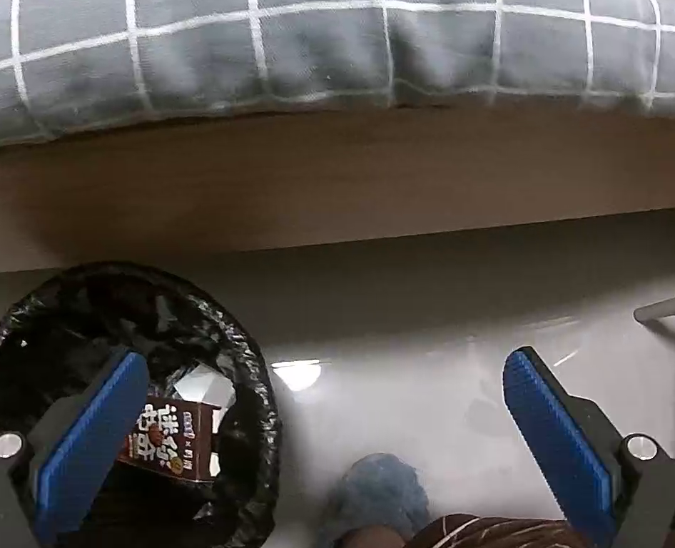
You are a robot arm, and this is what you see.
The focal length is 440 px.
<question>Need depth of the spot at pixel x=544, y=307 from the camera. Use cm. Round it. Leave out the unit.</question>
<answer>61</answer>
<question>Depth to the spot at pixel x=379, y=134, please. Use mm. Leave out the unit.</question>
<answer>225</answer>
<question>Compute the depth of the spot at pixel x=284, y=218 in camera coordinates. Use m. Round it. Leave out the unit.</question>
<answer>0.31</answer>
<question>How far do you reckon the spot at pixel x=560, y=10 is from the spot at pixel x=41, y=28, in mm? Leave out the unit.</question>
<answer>204</answer>
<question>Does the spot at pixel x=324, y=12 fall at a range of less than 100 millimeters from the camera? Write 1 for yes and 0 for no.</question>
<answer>0</answer>
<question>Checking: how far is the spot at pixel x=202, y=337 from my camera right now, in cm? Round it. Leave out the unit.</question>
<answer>38</answer>
